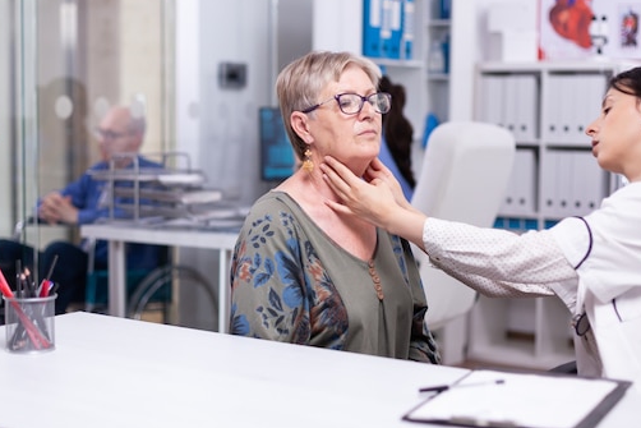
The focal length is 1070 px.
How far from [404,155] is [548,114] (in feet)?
3.69

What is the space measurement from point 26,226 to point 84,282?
0.51 m

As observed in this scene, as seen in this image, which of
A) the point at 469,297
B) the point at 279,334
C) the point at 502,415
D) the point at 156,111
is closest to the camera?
the point at 502,415

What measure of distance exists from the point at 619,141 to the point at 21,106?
268 cm

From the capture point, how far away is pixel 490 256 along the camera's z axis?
7.11ft

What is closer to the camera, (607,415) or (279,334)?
(607,415)

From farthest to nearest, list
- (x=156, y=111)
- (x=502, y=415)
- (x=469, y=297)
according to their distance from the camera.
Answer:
(x=156, y=111) > (x=469, y=297) > (x=502, y=415)

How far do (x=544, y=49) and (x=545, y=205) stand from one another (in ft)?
4.04

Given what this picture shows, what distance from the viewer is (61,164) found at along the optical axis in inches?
178

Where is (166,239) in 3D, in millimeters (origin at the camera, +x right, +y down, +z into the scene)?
(-619, 103, 4331)

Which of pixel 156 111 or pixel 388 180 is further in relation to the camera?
pixel 156 111

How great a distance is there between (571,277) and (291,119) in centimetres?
69

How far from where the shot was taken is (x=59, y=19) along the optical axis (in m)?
4.49

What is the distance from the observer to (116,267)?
4563 millimetres

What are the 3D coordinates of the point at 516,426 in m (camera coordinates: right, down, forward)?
(0.26, 0.28, 1.40)

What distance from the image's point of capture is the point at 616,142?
7.41 feet

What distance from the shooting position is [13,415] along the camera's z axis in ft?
5.01

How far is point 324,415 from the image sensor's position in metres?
1.49

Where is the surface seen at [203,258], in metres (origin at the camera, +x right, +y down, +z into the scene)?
(-0.59, 0.22, 5.39)

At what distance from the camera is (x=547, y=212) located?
5.42 meters

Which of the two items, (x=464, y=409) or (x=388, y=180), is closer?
(x=464, y=409)

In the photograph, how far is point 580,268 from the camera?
82.8 inches

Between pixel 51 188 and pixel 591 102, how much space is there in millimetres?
2612
